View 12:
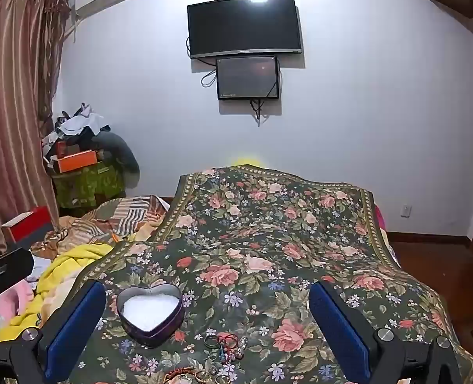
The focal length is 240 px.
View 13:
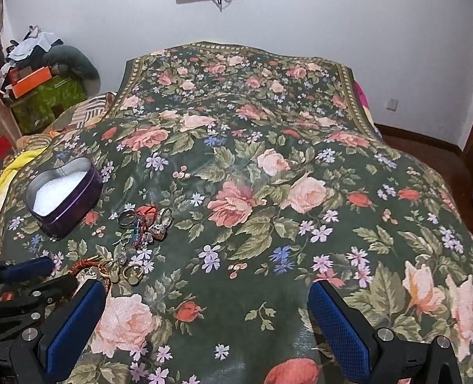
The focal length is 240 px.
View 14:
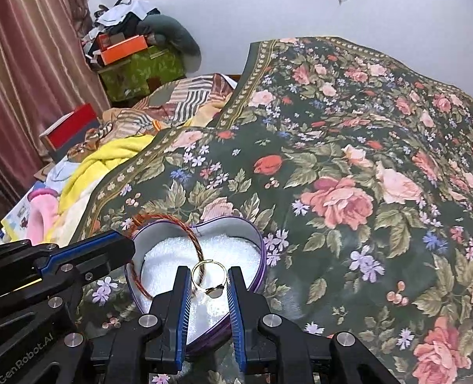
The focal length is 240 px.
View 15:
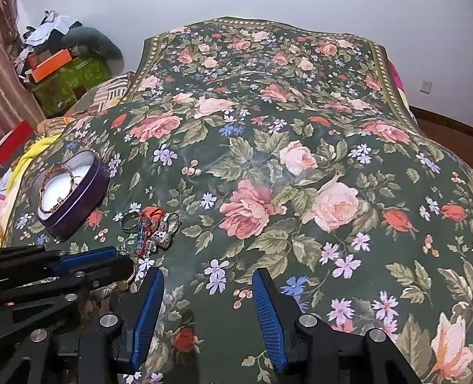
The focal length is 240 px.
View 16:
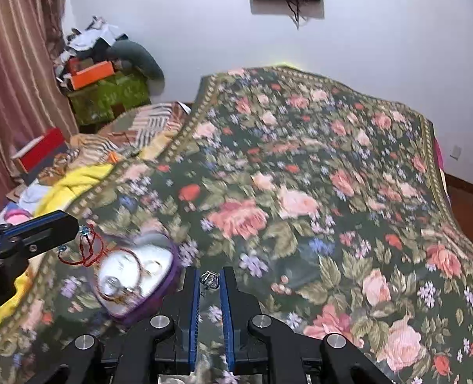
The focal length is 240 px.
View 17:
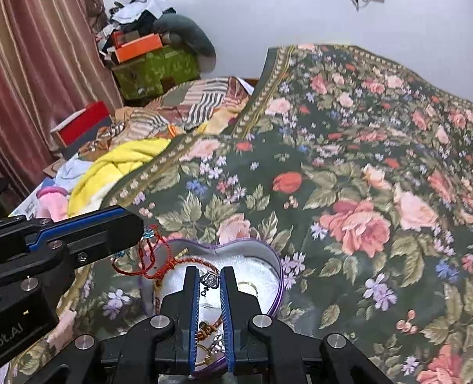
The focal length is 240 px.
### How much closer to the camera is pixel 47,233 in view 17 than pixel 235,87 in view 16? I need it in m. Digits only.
0.57

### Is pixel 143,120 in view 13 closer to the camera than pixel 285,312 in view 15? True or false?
false

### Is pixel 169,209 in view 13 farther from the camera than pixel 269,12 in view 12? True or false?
false

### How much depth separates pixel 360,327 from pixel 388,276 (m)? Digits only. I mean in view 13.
0.05

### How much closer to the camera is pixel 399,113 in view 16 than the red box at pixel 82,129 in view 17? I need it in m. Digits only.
0.32

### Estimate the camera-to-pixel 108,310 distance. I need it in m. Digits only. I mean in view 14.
0.16

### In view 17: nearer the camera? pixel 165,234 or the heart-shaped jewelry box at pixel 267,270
heart-shaped jewelry box at pixel 267,270

